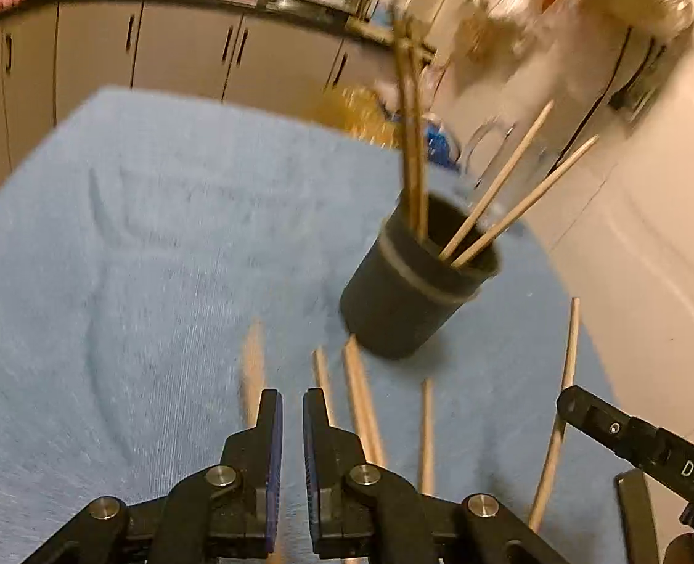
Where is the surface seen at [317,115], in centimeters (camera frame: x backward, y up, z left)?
(-75.2, 35.4, 5.5)

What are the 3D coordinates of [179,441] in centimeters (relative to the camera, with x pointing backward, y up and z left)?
(-17.6, -8.5, 8.8)

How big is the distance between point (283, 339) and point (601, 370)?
1.394ft

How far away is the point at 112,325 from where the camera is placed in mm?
202

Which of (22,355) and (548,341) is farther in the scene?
(548,341)

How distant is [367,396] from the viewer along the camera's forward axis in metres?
0.244

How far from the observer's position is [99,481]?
141 millimetres

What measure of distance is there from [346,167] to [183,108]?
0.746 feet

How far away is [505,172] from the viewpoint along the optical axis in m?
0.251

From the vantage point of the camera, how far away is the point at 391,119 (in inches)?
36.31

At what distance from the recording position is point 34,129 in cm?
98.7

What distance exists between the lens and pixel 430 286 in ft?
0.737

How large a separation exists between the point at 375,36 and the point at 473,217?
1252 millimetres

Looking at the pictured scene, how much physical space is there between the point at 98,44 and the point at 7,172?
576mm

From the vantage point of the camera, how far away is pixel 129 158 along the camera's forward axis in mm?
320

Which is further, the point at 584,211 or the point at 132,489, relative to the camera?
the point at 584,211

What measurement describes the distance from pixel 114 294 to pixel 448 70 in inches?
50.83

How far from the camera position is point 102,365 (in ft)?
0.601

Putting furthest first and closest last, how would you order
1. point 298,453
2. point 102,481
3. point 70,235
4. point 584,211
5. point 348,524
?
point 584,211 → point 70,235 → point 298,453 → point 102,481 → point 348,524

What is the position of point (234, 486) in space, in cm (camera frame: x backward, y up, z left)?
(-7.0, -4.4, 2.3)

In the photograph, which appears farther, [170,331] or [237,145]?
[237,145]

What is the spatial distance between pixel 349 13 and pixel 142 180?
1.705m

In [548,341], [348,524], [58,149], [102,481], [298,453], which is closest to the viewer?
[348,524]
